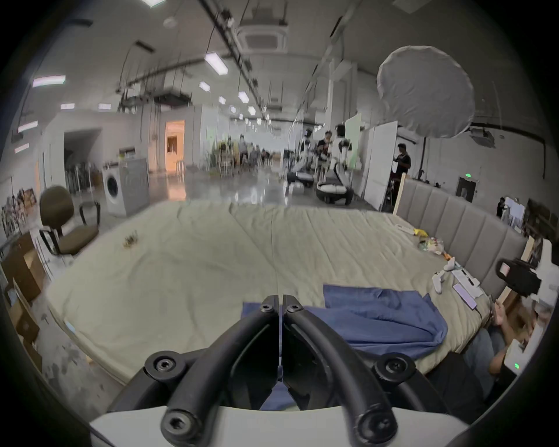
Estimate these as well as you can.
**Where along the depth axis is the point at (x=279, y=198), counting from the camera?
(a) 5.2 feet
(b) 21.4 feet
(c) 43.3 feet
(d) 10.5 feet**
d

**Compare the point at (x=348, y=207) with the point at (x=291, y=114): which one is closer to the camera?
(a) the point at (x=291, y=114)
(b) the point at (x=348, y=207)**
b

**How far away does the point at (x=270, y=137) sit from the point where this was shot?
(a) 38.0 feet
(b) 21.8 feet**
b

**Determine the additional camera distance of the point at (x=141, y=153) over the point at (x=217, y=307).
(a) 22.1 feet
(b) 14.2 feet**
b

**How far does the camera sit from the point at (x=228, y=303)?
(a) 0.6 feet
(b) 1.3 feet**
b

